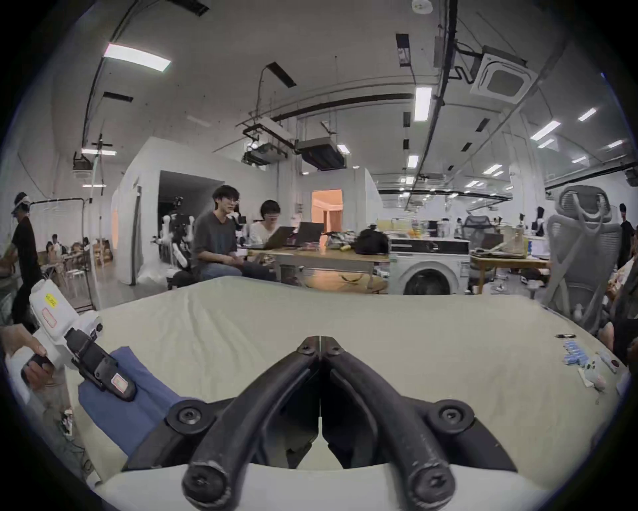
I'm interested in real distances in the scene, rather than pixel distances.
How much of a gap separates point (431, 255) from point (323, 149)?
4864mm

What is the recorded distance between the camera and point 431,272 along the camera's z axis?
1151 millimetres

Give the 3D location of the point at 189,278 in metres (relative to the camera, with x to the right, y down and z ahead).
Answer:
(-1.740, 0.307, 2.150)

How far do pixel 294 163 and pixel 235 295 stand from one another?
628.9cm

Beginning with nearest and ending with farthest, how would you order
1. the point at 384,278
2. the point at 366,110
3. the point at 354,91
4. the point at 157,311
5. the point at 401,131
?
the point at 157,311, the point at 384,278, the point at 354,91, the point at 366,110, the point at 401,131

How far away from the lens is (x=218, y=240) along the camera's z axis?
151.5 centimetres

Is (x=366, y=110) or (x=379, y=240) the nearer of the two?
(x=379, y=240)

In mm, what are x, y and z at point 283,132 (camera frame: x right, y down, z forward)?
(-887, -3067, 4008)

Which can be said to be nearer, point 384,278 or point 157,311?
point 157,311

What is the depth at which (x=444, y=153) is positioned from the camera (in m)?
6.316

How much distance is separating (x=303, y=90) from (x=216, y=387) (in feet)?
19.234

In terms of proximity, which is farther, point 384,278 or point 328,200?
point 328,200

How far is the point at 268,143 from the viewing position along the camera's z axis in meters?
4.894

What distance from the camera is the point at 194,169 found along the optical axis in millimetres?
3638

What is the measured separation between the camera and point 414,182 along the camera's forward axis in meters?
7.156

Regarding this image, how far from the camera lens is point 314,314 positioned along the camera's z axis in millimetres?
693

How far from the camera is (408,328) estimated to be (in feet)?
1.818

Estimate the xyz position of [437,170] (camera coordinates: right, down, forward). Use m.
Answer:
(5.198, -3.731, 6.727)

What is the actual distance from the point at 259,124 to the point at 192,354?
501.7 centimetres

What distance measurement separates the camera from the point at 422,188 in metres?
7.168

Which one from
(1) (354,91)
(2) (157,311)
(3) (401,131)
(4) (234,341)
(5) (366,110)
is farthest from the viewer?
(3) (401,131)

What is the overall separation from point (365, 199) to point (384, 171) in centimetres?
273.5

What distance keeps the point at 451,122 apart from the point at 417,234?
22.573 feet
